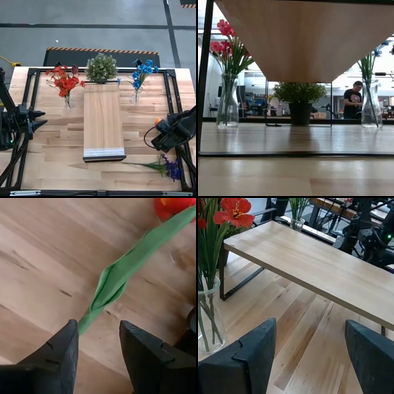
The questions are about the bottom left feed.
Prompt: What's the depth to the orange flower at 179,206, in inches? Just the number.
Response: 4.2

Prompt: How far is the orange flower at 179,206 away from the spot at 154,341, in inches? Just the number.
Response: 3.2

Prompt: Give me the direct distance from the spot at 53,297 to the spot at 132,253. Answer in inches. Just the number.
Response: 2.8

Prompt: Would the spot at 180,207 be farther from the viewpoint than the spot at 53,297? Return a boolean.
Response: false

